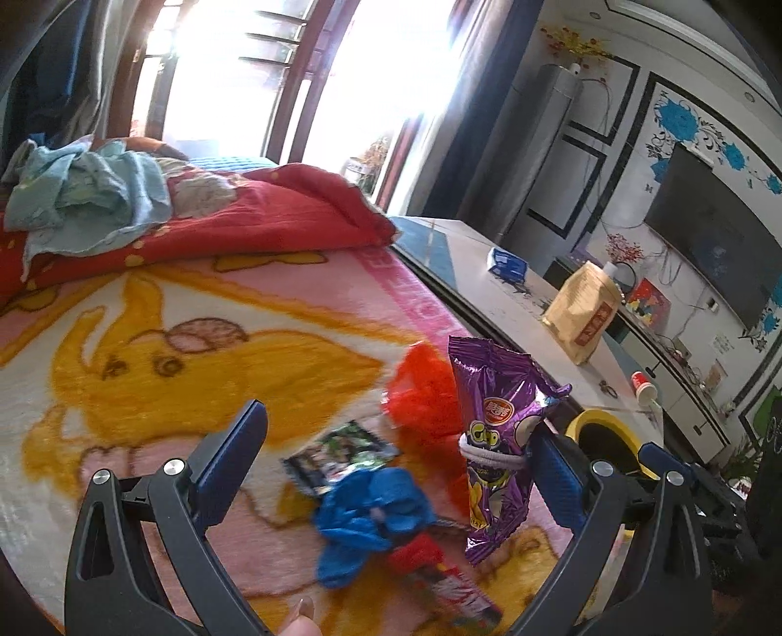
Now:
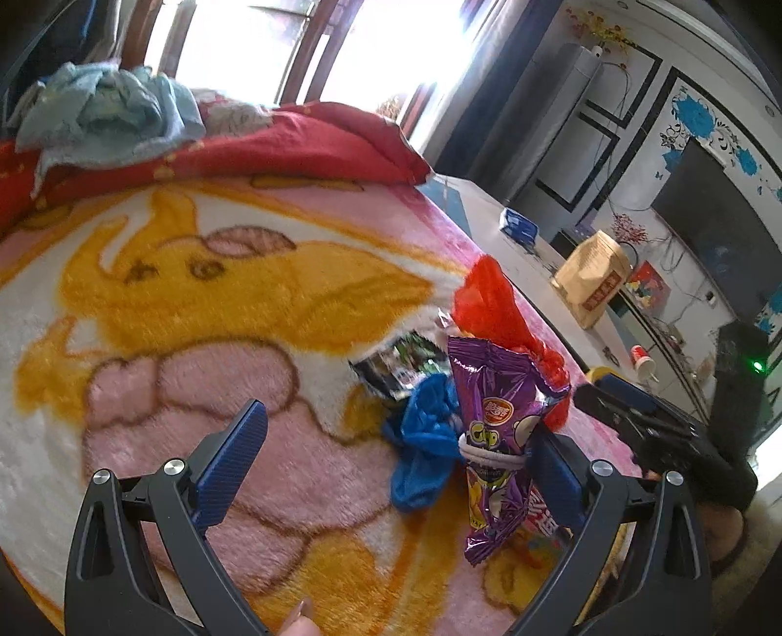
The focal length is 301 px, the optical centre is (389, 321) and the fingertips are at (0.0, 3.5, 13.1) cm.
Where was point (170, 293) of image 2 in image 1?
[137, 390]
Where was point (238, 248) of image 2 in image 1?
[196, 343]
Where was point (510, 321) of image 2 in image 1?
[446, 407]
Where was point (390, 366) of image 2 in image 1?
[320, 461]
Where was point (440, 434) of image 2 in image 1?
[352, 529]
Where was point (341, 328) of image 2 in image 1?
[282, 422]
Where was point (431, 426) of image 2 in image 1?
[347, 521]
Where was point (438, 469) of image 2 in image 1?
[356, 556]
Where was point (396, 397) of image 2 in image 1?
[320, 493]
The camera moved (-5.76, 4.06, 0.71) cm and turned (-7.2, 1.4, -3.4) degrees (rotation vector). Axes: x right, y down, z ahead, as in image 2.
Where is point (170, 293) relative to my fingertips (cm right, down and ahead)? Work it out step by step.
In image 1: (137, 390)
Lens distortion: too large to triangulate
Estimated depth: about 16.6 cm
Right of the camera: about -15.1 cm
Down from the camera: about -1.9 cm
Offset = (right, down, depth) - fingertips = (-15.1, -1.9, 16.6) - (0.0, 3.5, 13.1) = (-15.1, -5.4, 3.5) cm
Between the fingers? no
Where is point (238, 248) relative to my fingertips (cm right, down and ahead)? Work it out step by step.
In image 1: (196, 343)
Lens distortion: too large to triangulate
Estimated depth: about 22.2 cm
Right of the camera: about -12.5 cm
Down from the camera: about -6.1 cm
Offset = (right, down, depth) - fingertips = (-12.5, -6.1, 22.2) - (0.0, 3.5, 13.1) = (-12.5, -9.6, 9.1) cm
Between the fingers? no
